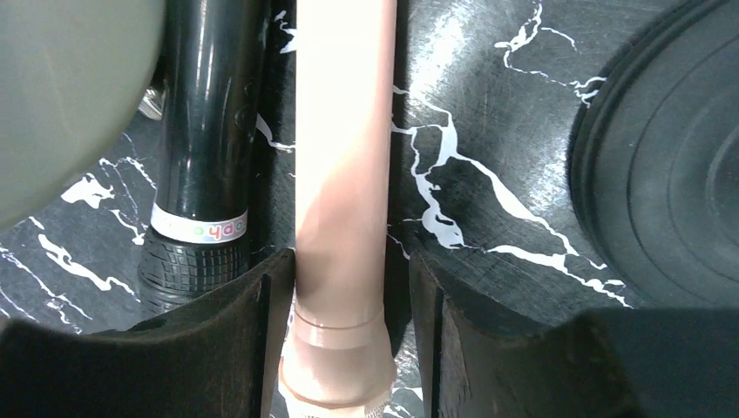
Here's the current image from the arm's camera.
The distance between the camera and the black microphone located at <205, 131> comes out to 13.4 centimeters.
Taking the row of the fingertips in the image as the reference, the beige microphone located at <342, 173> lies above it.
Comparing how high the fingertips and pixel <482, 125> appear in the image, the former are lower.
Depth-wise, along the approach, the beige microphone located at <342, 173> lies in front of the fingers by 1.2 centimeters.
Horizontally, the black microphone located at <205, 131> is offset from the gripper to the left.
